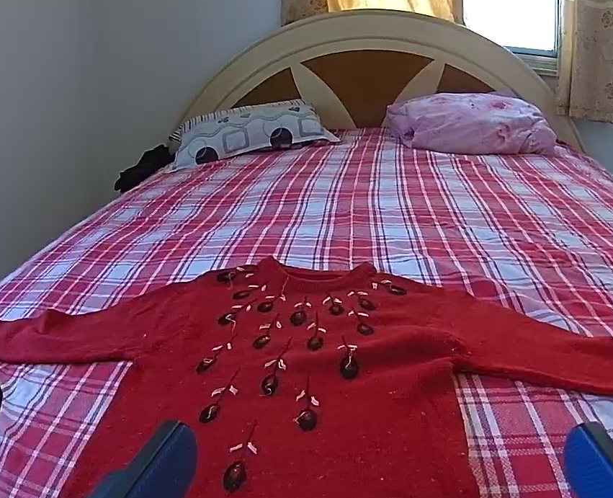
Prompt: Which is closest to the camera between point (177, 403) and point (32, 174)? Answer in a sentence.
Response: Point (177, 403) sits closer.

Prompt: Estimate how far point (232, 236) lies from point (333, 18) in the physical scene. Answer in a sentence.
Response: My estimate is 1.35 m.

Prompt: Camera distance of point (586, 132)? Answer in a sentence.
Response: I'd say 1.71 m.

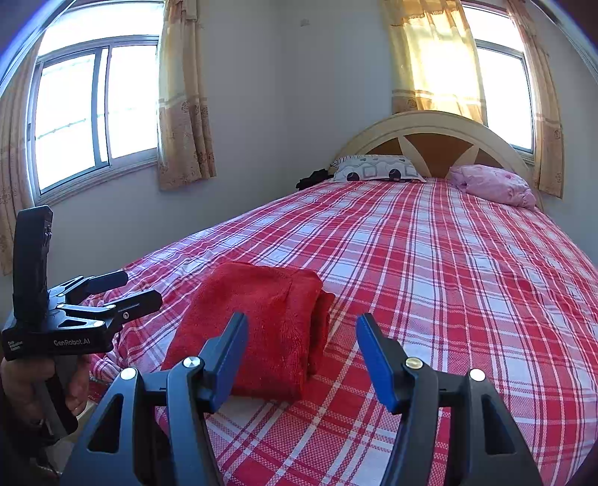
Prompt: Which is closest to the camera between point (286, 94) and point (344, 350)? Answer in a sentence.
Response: Point (344, 350) sits closer.

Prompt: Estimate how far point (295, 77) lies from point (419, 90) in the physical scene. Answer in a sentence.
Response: My estimate is 1.19 m.

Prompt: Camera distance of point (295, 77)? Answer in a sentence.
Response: I'd say 1.75 m.

